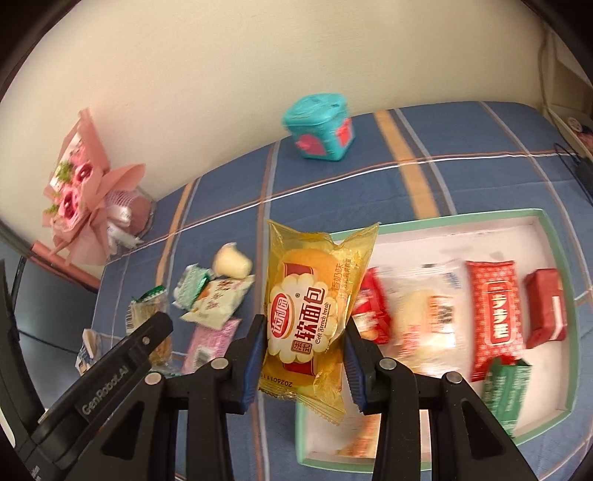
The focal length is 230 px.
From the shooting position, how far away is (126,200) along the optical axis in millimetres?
359

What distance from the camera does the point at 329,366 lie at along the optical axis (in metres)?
0.101

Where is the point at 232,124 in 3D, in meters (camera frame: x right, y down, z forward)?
(-0.141, -0.284, 0.401)

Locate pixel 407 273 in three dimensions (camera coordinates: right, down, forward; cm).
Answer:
(8.5, 1.1, 16.7)

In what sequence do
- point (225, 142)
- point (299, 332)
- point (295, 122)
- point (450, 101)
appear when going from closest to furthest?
1. point (299, 332)
2. point (295, 122)
3. point (450, 101)
4. point (225, 142)

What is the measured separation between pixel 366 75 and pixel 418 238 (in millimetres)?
325

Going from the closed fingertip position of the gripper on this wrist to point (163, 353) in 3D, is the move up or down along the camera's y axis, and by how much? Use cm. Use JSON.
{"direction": "down", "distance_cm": 3.1}

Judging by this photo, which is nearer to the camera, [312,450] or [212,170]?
[312,450]

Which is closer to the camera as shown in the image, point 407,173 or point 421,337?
point 421,337

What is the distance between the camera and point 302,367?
9.8cm

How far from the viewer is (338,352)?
0.101 m

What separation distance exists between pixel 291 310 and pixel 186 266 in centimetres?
31.0

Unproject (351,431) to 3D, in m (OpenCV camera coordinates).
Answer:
(0.048, 0.162, 0.168)

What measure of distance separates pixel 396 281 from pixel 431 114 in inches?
13.06

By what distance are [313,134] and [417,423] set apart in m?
0.319

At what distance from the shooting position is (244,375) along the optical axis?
72 millimetres

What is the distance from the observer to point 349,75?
0.305m

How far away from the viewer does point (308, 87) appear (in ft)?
1.091

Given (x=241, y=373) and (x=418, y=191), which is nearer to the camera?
(x=241, y=373)

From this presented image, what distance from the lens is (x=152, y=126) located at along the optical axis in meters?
0.369

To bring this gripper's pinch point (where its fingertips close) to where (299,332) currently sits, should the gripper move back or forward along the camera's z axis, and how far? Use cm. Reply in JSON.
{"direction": "back", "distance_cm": 3.2}

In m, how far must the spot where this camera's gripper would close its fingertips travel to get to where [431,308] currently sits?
0.098

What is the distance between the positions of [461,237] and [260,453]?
32.6cm

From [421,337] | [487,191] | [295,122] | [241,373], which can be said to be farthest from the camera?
[295,122]

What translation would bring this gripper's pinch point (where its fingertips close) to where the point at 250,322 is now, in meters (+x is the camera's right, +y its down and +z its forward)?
(-0.061, 0.037, 0.132)

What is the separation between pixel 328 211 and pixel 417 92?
1.077 feet

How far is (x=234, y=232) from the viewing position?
0.330 meters
